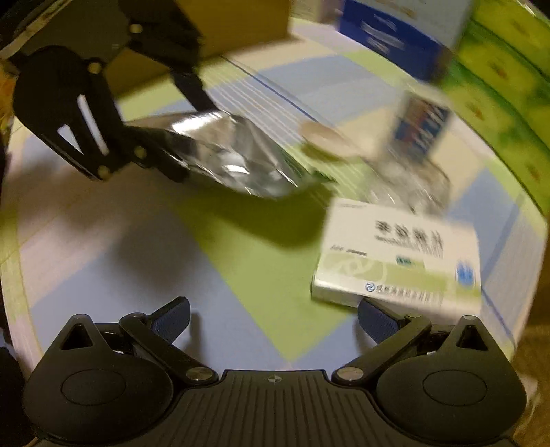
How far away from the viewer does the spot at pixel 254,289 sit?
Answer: 6.6 in.
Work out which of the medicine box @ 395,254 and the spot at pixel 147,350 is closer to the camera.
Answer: The spot at pixel 147,350.
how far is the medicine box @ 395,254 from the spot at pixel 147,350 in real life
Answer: 5.7 in.
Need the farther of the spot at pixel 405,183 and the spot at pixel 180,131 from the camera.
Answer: The spot at pixel 405,183.
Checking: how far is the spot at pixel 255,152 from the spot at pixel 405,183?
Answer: 6.1 in.
